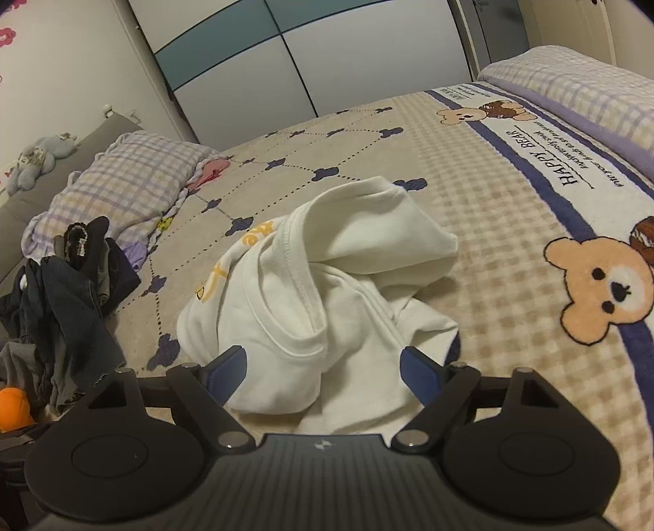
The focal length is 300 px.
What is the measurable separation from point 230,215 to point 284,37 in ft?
4.092

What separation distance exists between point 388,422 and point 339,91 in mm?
1594

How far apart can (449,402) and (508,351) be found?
0.563ft

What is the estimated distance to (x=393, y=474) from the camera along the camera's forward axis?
0.151ft

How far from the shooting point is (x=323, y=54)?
124.2cm

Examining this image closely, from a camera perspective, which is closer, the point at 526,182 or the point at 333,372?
the point at 333,372

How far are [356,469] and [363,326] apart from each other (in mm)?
173

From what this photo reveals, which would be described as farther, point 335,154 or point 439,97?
point 439,97

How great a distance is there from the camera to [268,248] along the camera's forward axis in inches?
8.58

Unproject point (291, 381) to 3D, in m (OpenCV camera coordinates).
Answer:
(-0.020, 0.068, 0.188)

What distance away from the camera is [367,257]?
0.730 feet

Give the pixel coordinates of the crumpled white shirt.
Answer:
(327, 294)

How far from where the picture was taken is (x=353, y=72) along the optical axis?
1287 millimetres

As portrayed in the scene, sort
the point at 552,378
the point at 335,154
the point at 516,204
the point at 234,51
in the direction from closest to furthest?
the point at 552,378
the point at 516,204
the point at 335,154
the point at 234,51

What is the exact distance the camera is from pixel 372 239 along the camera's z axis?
0.713 ft

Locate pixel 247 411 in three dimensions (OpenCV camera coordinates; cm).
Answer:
(-5.6, 10.0, 20.6)

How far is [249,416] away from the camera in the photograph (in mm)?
240

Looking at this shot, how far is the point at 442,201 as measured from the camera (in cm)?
37.5
